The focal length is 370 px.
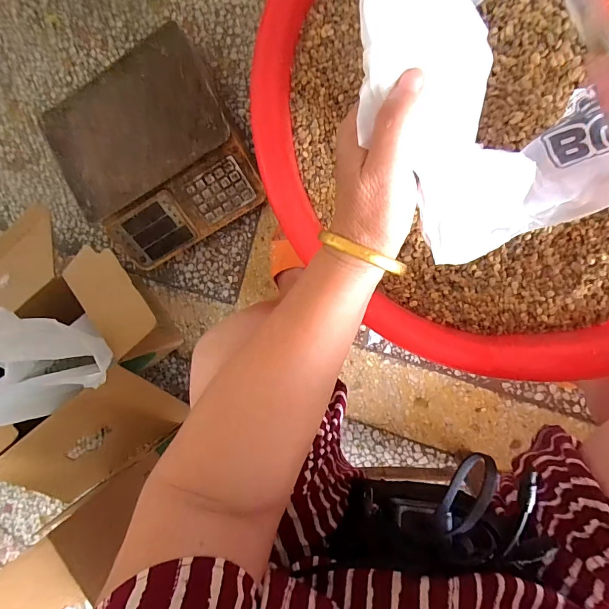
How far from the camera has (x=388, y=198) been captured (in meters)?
0.20

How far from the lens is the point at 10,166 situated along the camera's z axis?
87.1 cm

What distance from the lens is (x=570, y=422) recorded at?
0.72 m

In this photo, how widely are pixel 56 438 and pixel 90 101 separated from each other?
0.65 m

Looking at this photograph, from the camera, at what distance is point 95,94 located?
0.70 meters

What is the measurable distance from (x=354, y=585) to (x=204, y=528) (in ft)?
0.49

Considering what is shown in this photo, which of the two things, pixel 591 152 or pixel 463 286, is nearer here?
pixel 591 152

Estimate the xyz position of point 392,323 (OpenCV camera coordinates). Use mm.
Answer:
(89, 19, 375)

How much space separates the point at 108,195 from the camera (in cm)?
71.8

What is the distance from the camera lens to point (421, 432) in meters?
0.77

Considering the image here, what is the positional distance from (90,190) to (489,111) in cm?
70.6

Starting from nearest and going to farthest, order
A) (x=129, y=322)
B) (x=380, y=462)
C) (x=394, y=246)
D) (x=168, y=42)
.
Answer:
(x=394, y=246)
(x=129, y=322)
(x=168, y=42)
(x=380, y=462)

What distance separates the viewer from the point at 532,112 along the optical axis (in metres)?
0.33

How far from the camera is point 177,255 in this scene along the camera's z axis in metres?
0.82

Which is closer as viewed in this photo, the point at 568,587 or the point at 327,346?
the point at 327,346

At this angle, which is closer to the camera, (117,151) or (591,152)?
(591,152)

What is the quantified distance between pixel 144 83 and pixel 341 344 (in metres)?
0.70

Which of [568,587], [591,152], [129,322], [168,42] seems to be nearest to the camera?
[591,152]

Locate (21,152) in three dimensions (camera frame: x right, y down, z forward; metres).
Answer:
(-0.667, -0.359, 0.869)

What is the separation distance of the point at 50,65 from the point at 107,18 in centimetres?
17.2

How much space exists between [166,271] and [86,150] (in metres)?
0.28

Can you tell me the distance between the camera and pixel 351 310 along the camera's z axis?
24.1 centimetres

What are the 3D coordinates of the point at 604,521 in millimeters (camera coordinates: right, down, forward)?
(247, 178, 303)
